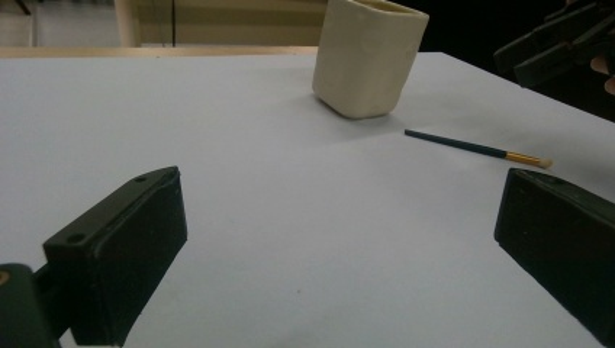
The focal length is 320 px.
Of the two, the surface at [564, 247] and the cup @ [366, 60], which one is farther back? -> The cup @ [366, 60].
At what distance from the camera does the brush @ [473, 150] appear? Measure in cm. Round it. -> Roughly 33 cm.
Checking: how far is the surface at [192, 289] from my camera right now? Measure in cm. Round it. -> Roughly 16 cm.
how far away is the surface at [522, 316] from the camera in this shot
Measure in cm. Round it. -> Roughly 18 cm.
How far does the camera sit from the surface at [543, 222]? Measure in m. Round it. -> Roughly 0.08 m.
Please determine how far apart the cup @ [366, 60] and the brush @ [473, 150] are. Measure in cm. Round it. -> Roughly 15 cm.
